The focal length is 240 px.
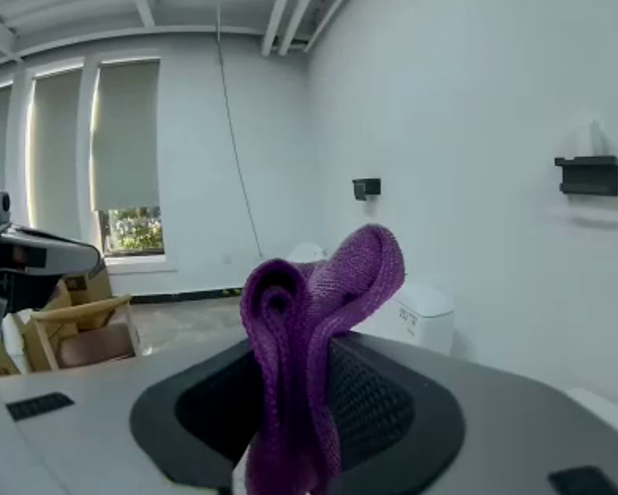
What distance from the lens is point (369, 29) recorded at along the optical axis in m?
1.094

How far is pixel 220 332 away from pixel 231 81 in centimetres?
229.0

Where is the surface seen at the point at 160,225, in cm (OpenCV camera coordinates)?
(-147.2, -19.3, 213.0)

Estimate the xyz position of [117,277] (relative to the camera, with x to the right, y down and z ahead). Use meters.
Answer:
(-1.881, 0.342, 1.996)

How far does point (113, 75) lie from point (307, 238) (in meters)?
2.685

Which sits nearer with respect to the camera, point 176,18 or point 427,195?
point 427,195

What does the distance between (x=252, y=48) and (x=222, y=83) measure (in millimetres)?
514

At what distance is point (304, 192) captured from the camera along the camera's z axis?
2.363 meters

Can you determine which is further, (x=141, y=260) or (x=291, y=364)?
(x=141, y=260)

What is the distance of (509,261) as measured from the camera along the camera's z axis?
68.8 centimetres

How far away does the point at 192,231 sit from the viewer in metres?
2.145

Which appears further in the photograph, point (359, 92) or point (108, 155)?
point (108, 155)

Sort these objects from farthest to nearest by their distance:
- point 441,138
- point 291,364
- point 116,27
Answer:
point 116,27 > point 441,138 > point 291,364

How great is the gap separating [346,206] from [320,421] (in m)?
1.736

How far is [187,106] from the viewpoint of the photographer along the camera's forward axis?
74.13 inches

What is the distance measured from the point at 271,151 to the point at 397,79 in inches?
57.12

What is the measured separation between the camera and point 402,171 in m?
1.143

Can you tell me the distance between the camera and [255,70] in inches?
77.89

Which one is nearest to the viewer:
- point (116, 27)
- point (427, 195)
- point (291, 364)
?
point (291, 364)

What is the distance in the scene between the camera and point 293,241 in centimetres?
244.1

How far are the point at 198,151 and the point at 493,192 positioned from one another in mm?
2260

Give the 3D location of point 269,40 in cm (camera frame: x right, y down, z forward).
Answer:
(-36.5, -189.1, 170.1)

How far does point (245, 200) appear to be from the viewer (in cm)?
223.1
